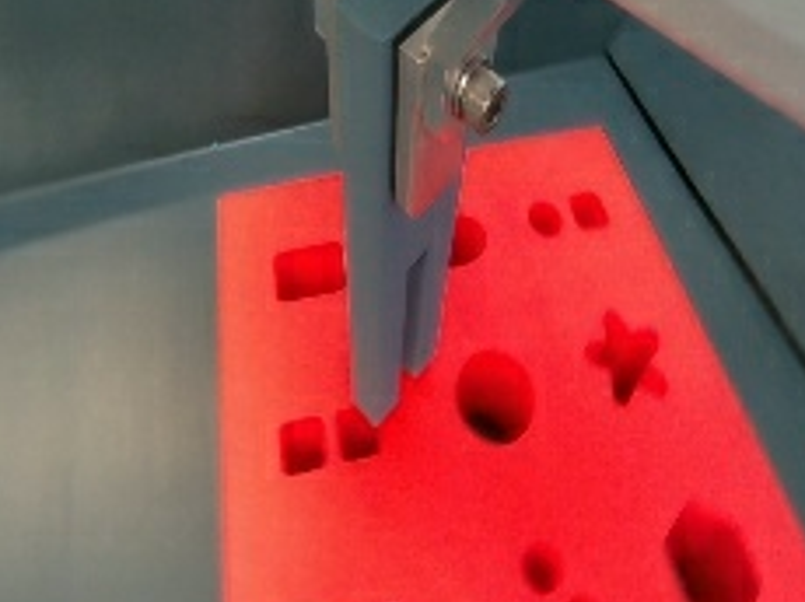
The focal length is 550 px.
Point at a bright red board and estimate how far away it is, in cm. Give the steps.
Location: (575, 498)
Opposite edges: (221, 423), (742, 415)
Size in the image = √((742 - 221)² + (423 - 415)²) = 521 px
True size ≈ 23.2 cm
Depth = focal length · true size / size in the image = 550 · 23.2 / 521 = 24.5 cm
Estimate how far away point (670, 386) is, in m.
0.248
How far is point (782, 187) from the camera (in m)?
0.328
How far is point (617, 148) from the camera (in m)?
0.390
